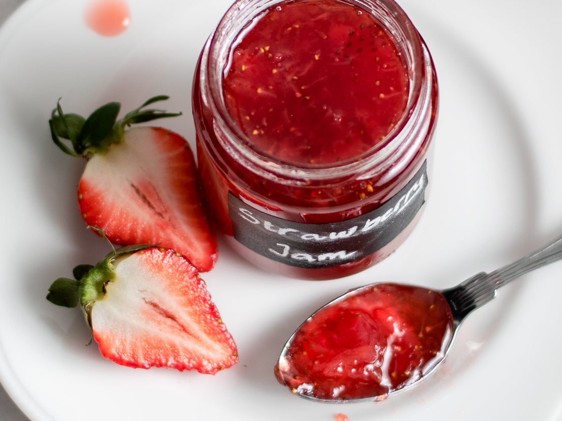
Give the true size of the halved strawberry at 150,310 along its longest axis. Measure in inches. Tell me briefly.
I'd put the halved strawberry at 150,310 at 2.1 inches.
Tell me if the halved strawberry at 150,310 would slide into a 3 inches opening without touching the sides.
yes
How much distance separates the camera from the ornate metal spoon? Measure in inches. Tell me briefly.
It's 15.9 inches away.
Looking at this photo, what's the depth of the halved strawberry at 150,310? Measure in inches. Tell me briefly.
That's 15.3 inches.
